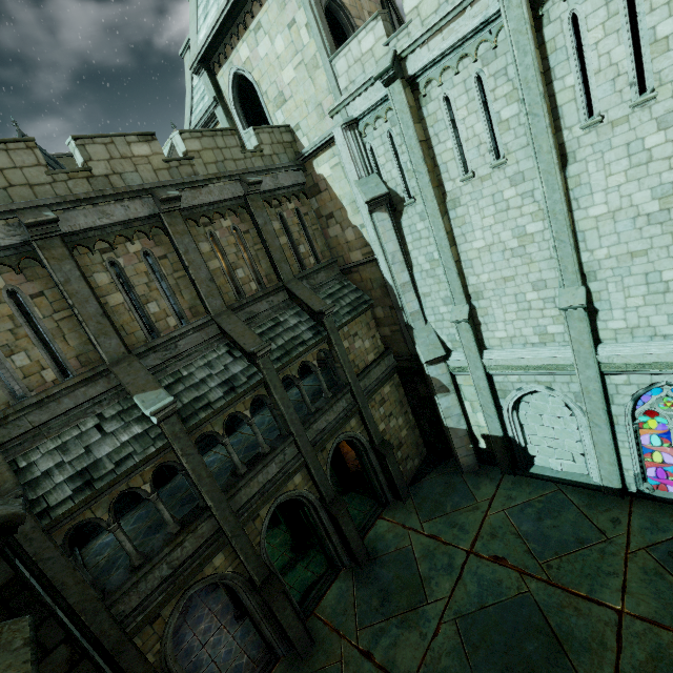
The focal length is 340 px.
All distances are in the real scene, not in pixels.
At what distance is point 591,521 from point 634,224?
927 cm

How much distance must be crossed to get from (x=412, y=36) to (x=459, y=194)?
180 inches

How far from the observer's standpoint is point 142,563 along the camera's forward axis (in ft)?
27.1

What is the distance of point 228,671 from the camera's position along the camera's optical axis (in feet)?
36.8

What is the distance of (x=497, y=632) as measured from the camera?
365 inches

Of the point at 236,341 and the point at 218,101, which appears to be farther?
the point at 218,101

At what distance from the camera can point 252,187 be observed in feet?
39.7

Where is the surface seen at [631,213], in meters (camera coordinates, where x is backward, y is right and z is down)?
(-8.59, 7.53, -3.13)

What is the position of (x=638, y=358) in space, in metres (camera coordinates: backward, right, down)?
(-9.39, 8.44, 0.60)

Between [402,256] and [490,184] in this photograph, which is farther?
[402,256]

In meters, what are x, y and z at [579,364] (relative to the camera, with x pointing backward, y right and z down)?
(-10.30, 7.45, 0.85)

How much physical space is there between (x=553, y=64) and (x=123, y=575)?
53.7 ft

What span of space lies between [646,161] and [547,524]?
11.1 m

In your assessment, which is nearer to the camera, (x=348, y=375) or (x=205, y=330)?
(x=205, y=330)

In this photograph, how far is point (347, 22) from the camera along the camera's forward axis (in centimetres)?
1307

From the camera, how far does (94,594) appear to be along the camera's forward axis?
7.34 metres

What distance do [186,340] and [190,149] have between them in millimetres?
6189

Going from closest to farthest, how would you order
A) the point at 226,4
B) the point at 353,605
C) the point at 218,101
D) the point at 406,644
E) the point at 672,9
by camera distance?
1. the point at 672,9
2. the point at 406,644
3. the point at 353,605
4. the point at 226,4
5. the point at 218,101

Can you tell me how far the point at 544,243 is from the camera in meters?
10.1

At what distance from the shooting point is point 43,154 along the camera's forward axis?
72.6ft

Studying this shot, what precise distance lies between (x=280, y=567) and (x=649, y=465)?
14.2 m

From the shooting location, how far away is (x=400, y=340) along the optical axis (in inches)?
601

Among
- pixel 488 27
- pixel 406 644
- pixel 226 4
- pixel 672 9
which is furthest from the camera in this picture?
pixel 226 4
